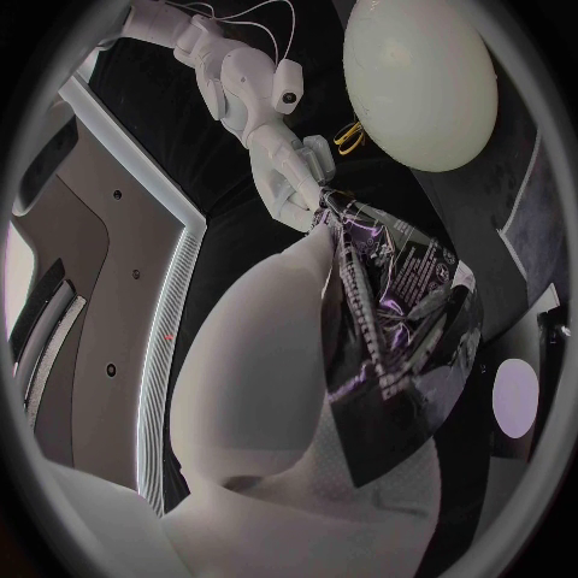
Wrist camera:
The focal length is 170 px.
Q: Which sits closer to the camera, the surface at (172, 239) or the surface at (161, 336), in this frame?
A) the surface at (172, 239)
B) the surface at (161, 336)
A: B
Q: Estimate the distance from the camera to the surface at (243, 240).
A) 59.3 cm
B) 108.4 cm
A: B
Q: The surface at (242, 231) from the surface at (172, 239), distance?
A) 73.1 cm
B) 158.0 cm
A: A
